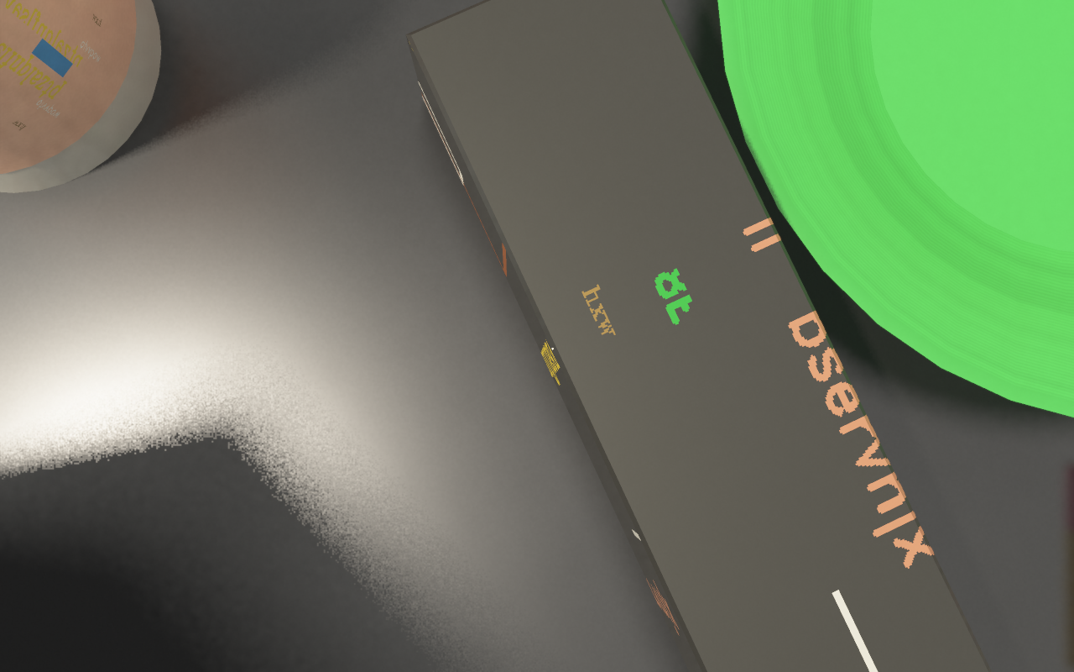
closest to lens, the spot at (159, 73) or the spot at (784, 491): the spot at (784, 491)
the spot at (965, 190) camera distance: 22.1 centimetres
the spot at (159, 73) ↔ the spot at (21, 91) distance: 4.6 centimetres
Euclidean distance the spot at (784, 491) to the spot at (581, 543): 5.2 centimetres
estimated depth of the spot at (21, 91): 18.0 centimetres
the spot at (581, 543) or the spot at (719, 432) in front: the spot at (719, 432)
